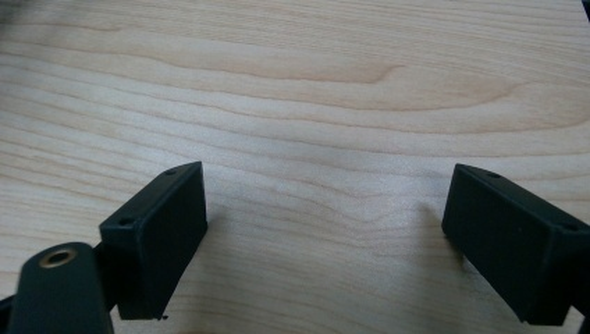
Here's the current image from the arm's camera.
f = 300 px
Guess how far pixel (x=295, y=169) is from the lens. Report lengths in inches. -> Roughly 4.4 in.
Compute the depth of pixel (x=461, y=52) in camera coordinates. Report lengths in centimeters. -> Roughly 13.9 cm.
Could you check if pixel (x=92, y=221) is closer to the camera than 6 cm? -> Nope.
